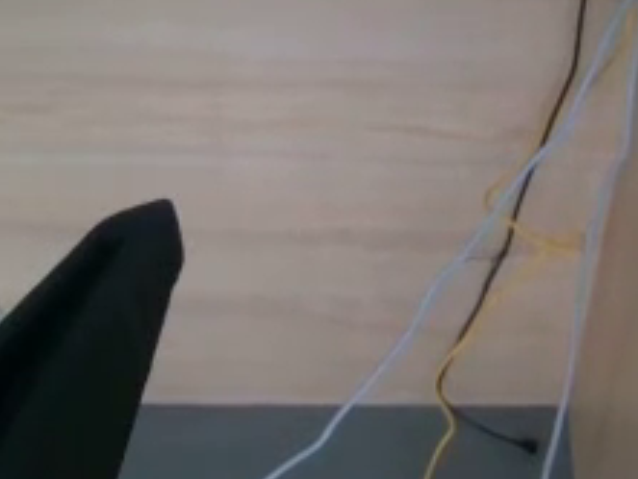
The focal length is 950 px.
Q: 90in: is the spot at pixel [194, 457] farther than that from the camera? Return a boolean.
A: false
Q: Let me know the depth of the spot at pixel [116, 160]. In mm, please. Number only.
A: 1042
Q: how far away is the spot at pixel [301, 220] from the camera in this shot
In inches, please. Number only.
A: 42.1
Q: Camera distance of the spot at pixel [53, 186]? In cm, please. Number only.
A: 107.6
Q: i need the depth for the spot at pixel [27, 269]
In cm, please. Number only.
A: 117.7
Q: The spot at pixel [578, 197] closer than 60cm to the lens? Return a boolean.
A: false
